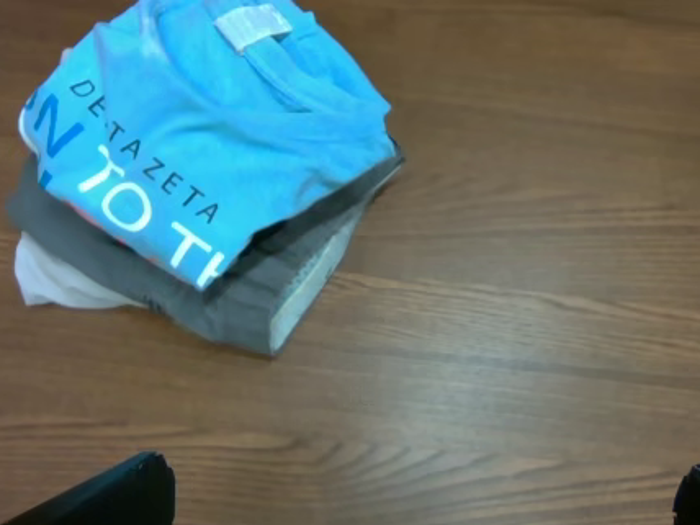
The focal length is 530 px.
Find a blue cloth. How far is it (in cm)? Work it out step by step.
Position in the image: (195, 136)
Opposite edges: (77, 208), (325, 33)
Size in the image = √((325 − 77)² + (208 − 33)²) = 304 px
Physical size ≈ 21.9 cm
Distance from the camera = focal length × physical size / size in the image = 530 × 21.9 / 304 = 38.2 cm
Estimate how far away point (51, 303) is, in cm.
49.4
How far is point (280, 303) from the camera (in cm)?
45.1
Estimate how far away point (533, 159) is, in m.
0.59
